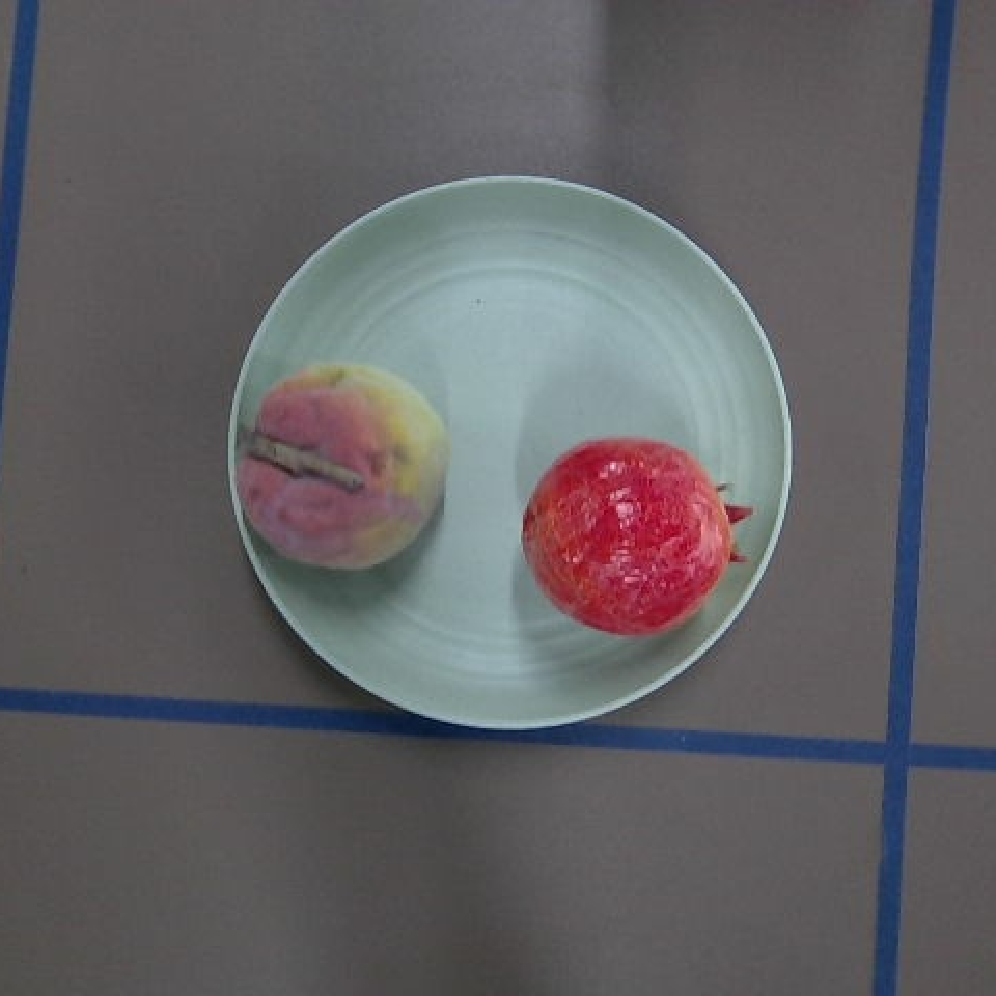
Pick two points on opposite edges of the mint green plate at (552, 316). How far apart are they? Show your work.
Actual span ≈ 22.5 cm
Edge pixels: (509, 177), (509, 727)
Span in the image = 727 − 177 = 550 px
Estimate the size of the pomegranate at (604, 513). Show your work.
Actual span ≈ 7.6 cm
Edge pixels: (552, 465), (702, 603)
Span in the image = √((702 − 552)² + (603 − 465)²) = 204 px
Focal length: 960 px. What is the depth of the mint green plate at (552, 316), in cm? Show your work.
Depth = focal length × actual span / span in the image = 960 × 22.5 / 550 = 39.3 cm
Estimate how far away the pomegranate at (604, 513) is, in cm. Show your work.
Depth = focal length × actual span / span in the image = 960 × 7.6 / 204 = 35.8 cm
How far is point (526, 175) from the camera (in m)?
0.42
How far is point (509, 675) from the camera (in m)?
0.40
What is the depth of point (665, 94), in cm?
42.2
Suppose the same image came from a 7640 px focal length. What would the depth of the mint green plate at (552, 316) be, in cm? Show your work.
Depth = focal length × actual span / span in the image = 7640 × 22.5 / 550 = 312.5 cm
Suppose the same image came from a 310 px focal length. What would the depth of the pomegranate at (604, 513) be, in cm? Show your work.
Depth = focal length × actual span / span in the image = 310 × 7.6 / 204 = 11.5 cm
